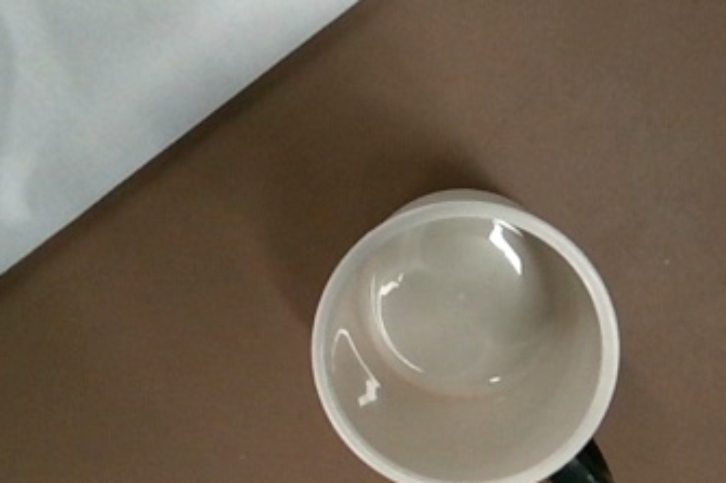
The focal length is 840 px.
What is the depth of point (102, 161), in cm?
32.9
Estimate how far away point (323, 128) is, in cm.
32.9
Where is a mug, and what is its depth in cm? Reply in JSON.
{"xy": [464, 343], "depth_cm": 33.9}
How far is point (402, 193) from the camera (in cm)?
33.3
